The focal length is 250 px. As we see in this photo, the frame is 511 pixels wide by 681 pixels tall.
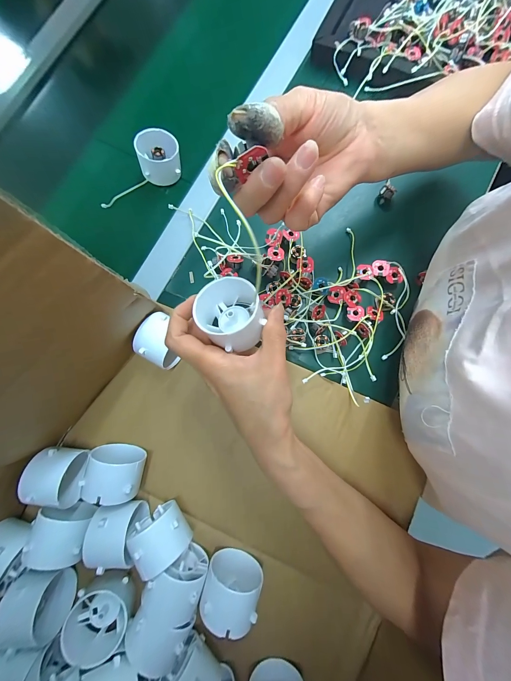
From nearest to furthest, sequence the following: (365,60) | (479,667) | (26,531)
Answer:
(479,667) < (26,531) < (365,60)

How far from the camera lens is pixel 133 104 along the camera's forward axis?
68.6 cm

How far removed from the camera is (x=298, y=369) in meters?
0.281

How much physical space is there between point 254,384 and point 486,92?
30.9 centimetres

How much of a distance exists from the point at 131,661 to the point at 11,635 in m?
0.098

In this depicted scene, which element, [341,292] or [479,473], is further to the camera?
[341,292]

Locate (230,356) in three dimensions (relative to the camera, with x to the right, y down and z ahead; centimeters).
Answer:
(-1.8, 1.1, 18.1)

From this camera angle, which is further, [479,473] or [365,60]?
[365,60]

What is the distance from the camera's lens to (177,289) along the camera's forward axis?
1.003 feet

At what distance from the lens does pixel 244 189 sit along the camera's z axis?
142mm

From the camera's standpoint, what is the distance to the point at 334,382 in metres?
0.276

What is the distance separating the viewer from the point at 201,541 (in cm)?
25.4

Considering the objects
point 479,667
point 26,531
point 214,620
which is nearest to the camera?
point 479,667

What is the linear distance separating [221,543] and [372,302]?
0.304 metres

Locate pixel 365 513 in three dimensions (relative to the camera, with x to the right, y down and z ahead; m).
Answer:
(0.092, 0.144, 0.211)

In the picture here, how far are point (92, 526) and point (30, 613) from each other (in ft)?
0.254

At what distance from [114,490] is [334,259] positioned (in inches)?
12.93

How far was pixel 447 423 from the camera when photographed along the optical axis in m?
0.174

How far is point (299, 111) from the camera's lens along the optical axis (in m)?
0.143

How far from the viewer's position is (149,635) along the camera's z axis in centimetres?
20.0

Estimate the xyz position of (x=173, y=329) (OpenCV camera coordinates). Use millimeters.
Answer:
(-60, -8, 184)

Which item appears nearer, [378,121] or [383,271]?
[378,121]

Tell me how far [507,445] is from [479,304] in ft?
0.307
